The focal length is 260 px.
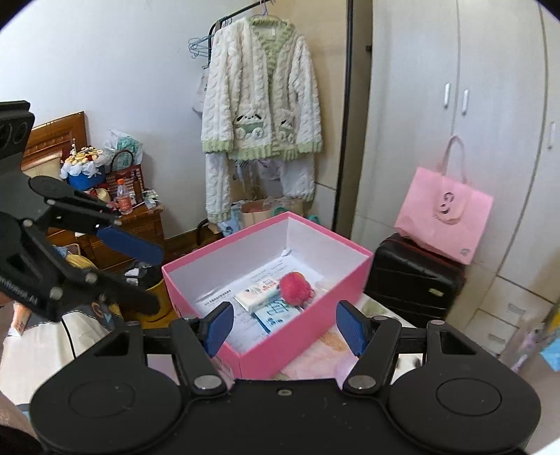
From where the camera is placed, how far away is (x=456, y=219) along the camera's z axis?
746 mm

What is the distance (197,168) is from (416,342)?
1.691 m

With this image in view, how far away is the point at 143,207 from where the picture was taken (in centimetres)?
114.4

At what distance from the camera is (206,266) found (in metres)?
0.437

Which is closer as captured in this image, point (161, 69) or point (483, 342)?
point (483, 342)

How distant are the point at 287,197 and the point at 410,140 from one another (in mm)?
703

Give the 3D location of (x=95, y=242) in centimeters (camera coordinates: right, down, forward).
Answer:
(-90.2, -2.2, 101.0)

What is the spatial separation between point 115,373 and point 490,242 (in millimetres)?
1111

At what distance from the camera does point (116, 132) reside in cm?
109.6

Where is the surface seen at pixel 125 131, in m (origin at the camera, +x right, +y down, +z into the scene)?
(-0.877, -0.644, 1.143)

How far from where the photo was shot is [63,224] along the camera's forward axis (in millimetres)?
144

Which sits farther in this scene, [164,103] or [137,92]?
[164,103]

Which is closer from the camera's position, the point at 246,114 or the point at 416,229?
the point at 416,229

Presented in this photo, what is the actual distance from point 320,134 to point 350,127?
6.89 inches

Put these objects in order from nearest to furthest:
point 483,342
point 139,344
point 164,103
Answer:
point 139,344, point 483,342, point 164,103

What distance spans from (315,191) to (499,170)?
3.158ft

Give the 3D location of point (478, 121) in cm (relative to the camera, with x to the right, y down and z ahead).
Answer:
(68.2, -44.0, 63.9)

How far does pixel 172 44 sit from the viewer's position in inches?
40.83

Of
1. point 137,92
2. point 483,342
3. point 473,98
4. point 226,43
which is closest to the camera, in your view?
point 473,98

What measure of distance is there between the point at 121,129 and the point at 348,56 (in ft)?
3.929

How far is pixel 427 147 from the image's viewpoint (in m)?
0.820

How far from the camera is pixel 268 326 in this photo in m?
0.393

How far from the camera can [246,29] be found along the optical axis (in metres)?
0.758
